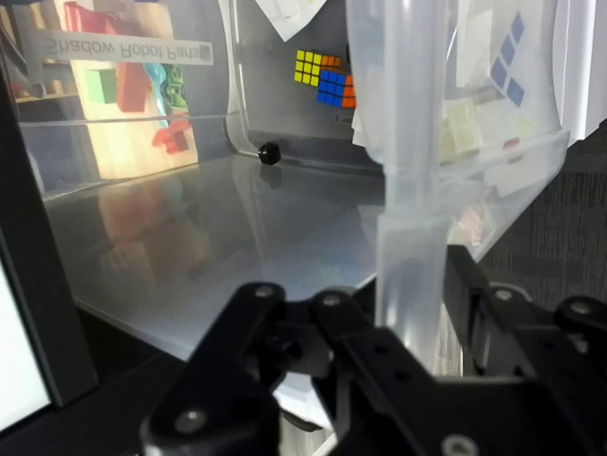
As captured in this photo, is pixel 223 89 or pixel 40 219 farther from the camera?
pixel 223 89

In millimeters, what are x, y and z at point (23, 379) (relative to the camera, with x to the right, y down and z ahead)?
(-108, 59, 191)

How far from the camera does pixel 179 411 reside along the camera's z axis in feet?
0.285

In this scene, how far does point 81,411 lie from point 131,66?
30.8 cm

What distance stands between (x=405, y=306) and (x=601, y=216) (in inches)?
51.16

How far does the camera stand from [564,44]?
643 millimetres

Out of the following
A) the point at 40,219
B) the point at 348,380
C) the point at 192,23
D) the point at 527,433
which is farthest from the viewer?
the point at 192,23

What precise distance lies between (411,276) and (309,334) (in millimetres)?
40

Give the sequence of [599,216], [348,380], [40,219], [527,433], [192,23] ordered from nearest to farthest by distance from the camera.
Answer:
1. [527,433]
2. [348,380]
3. [40,219]
4. [192,23]
5. [599,216]

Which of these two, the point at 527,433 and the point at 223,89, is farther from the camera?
the point at 223,89

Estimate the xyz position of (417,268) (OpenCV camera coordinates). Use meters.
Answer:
(0.033, 0.012, 0.132)

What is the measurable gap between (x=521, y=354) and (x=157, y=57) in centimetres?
42.6

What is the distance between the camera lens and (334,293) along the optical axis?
0.125m

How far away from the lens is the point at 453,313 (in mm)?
145

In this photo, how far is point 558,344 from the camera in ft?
0.310

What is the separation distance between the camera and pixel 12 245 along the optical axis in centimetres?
17.9

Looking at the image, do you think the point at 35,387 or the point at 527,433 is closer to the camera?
the point at 527,433

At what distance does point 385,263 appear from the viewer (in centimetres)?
13.6

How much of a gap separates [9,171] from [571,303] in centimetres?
18.8

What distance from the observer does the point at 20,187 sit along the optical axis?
0.584ft

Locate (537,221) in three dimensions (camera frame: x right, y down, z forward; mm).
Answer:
(674, -17, 1283)

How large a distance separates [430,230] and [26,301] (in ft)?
0.499

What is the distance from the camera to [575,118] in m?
0.758
